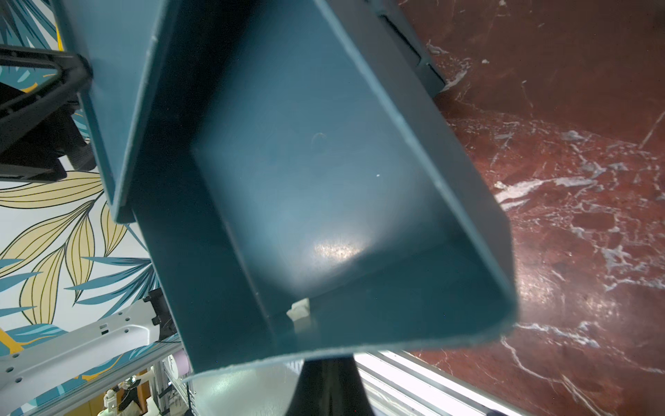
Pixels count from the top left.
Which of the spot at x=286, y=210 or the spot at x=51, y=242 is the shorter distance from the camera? The spot at x=286, y=210.
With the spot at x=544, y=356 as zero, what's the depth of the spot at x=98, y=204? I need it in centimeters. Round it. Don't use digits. Forty centimetres.
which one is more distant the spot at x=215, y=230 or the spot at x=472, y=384 The spot at x=472, y=384.
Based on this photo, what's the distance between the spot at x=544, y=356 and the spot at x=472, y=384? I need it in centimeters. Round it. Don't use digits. Eight centimetres.
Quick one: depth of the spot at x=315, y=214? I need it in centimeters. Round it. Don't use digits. Thirteen centimetres.
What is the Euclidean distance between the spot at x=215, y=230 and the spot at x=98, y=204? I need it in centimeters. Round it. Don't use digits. Sixty-five centimetres.
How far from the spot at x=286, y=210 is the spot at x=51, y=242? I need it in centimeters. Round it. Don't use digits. Seventy-four centimetres.
